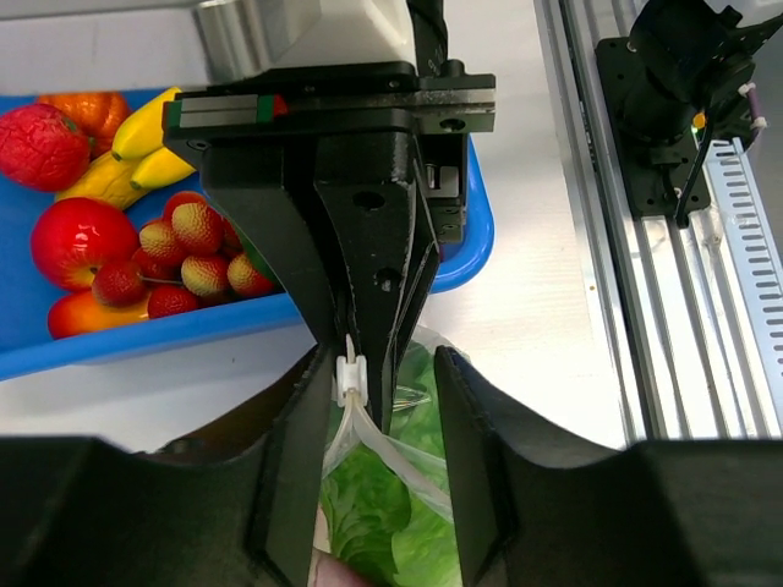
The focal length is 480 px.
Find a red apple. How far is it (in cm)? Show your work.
Location: (80, 239)
Opposite edges: (39, 271), (119, 209)
Size in the image = √((119 − 39)² + (271 − 209)²) = 101 px
Real size ≈ 8.0 cm
Distance from the camera = focal length × real size / size in the image = 480 × 8.0 / 101 = 38.0 cm
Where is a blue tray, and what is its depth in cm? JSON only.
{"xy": [480, 232], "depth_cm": 30.7}
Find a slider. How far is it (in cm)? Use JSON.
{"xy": [351, 377], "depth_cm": 15.4}
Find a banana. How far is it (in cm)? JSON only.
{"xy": [122, 152], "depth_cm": 39.9}
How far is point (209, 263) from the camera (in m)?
0.358
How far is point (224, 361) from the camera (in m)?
0.422
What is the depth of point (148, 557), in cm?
4.2
